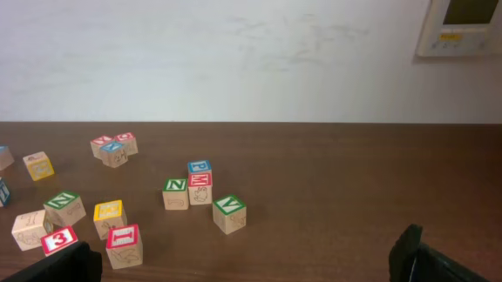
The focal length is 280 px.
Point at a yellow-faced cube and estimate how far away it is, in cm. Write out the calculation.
Pixel: (110, 218)
Edges: (94, 223), (125, 215)
Size in the image = sqrt((125 - 94)^2 + (223 - 215)^2) = 32 px
True size ≈ 3.4 cm
Depth = focal length * true size / size in the image = 280 * 3.4 / 32 = 29.8 cm
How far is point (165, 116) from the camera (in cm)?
62.9
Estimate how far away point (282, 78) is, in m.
0.58
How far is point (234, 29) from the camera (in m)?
0.53
